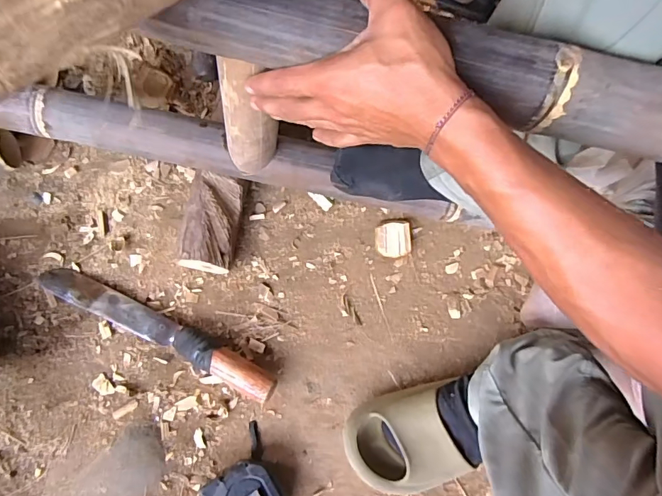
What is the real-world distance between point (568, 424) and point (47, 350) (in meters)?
0.58

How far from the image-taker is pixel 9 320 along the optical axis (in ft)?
1.79

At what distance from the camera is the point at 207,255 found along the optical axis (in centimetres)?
53.1

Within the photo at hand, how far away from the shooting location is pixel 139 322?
0.54 metres

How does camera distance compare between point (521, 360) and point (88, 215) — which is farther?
point (88, 215)

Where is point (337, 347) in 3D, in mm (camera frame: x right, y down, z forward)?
(7, 127, 568)

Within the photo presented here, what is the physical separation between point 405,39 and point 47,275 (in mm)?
524

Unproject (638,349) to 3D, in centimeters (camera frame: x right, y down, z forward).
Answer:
(17.6, 6.0, 27.8)

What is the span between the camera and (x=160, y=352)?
547 millimetres

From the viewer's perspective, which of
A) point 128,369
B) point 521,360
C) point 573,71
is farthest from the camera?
point 128,369

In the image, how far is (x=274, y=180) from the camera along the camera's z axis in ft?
1.81

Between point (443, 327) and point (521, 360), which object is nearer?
point (521, 360)

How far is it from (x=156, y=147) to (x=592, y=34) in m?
0.43

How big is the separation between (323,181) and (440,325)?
236 millimetres

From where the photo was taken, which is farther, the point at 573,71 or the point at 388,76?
the point at 573,71

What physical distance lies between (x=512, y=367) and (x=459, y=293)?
139mm

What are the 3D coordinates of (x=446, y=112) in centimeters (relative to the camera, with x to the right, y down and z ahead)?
(6.9, -8.2, 29.2)

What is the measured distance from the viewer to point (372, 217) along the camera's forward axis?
0.62 m

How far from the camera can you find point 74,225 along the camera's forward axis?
58.2 cm

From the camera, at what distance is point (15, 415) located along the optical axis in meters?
0.51

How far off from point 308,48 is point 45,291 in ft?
1.55

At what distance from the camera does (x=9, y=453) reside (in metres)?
0.50

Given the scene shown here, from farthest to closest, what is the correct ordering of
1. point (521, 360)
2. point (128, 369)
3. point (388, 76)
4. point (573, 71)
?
point (128, 369) > point (521, 360) > point (573, 71) > point (388, 76)
